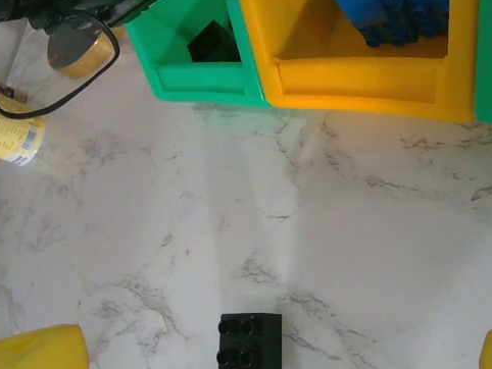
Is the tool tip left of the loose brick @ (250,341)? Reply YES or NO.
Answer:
NO
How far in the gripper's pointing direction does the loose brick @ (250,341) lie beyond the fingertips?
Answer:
about 4 in
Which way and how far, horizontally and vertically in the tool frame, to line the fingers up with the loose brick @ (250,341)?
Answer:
left: 1 in, then down: 4 in
